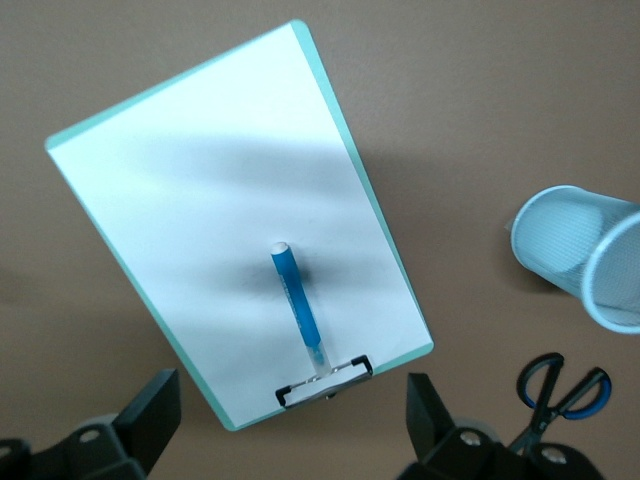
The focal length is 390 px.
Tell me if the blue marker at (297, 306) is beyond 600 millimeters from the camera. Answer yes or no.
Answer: No
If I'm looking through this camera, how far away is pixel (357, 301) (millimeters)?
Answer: I'd say 351 millimeters.
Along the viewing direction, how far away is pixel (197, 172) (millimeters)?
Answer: Approximately 311 millimeters.
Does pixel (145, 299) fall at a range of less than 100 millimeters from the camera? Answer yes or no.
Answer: No
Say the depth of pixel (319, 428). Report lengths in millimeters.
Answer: Pixel (319, 428) sits about 392 millimeters away.
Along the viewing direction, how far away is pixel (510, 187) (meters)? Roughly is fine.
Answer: I'd say 0.33 meters.
